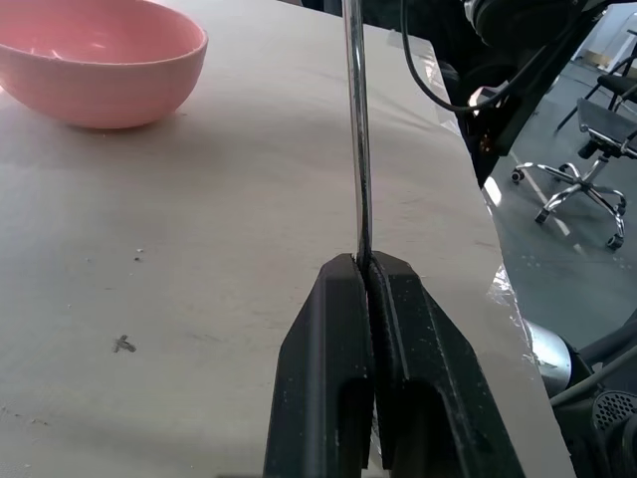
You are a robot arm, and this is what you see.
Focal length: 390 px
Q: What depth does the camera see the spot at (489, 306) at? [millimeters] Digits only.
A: 221
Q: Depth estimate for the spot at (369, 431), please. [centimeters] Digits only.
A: 6.4
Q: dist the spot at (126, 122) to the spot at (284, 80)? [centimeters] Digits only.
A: 18.5
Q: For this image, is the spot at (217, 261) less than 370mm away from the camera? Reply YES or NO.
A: YES
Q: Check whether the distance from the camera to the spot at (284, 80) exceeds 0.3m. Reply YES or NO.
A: YES
